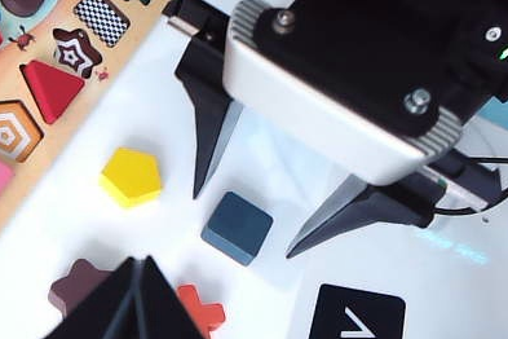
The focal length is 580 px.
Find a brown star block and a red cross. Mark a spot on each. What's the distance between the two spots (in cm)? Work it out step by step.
Brown star block: pixel (84, 278), depth ≈ 29.8 cm
Red cross: pixel (207, 317), depth ≈ 30.5 cm
Difference in the image plane ≈ 6.6 cm
Depth difference = 30.5 − 29.8 = 0.7 cm
Total distance = √(difference in the image plane² + depth difference²) = √(6.6² + 0.7²) = 6.6 cm
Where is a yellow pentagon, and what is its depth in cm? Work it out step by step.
Position in the image: (129, 176)
Edge pixels: (113, 156), (155, 198)
Span in the image = √((155 − 113)² + (198 − 156)²) = 59 px
True span ≈ 3.5 cm
Depth = focal length × true span / span in the image = 580 × 3.5 / 59 = 34.4 cm
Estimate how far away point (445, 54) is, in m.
0.180
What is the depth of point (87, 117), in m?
0.362
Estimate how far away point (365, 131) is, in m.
0.161
